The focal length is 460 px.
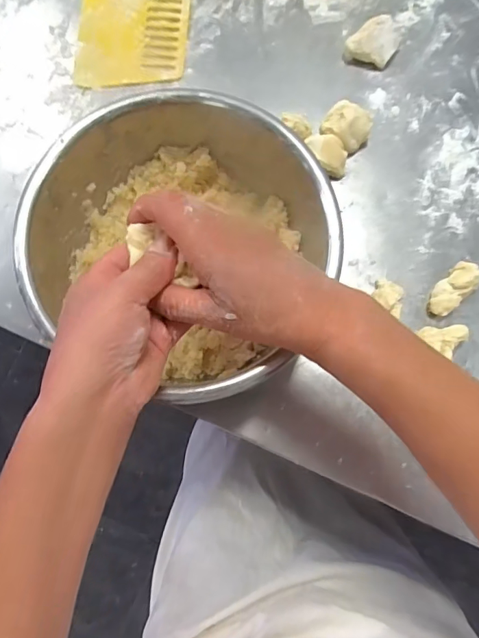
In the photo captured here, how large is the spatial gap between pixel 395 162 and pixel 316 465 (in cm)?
32.8

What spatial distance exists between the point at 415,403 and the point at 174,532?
0.383 m

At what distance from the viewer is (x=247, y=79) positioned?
21.20 inches

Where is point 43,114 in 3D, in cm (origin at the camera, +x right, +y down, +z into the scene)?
(-20.7, -21.1, 52.0)

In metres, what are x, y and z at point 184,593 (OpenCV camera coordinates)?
(-0.060, 0.302, 0.466)

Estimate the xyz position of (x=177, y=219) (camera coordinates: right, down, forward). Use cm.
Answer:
(-4.0, -6.1, 30.3)

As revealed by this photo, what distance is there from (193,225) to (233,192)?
0.179m

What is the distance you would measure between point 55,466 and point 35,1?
0.547 meters

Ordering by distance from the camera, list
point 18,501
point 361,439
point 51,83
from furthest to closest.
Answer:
point 51,83 → point 361,439 → point 18,501

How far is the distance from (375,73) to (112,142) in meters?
0.306

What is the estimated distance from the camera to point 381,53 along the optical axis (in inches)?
20.61

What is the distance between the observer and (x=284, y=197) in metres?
0.438

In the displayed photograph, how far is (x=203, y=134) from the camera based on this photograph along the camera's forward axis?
43.9 cm

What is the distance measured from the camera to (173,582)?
48.7 cm

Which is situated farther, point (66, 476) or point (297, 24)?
point (297, 24)

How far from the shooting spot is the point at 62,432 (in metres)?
0.252

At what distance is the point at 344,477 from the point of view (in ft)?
1.382

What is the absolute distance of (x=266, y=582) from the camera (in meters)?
0.472

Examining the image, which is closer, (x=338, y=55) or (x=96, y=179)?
(x=96, y=179)

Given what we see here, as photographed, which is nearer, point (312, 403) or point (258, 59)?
point (312, 403)

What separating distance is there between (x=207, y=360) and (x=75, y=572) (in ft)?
0.669

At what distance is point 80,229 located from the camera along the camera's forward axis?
1.433 feet

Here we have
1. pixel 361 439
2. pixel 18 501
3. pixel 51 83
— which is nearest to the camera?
pixel 18 501
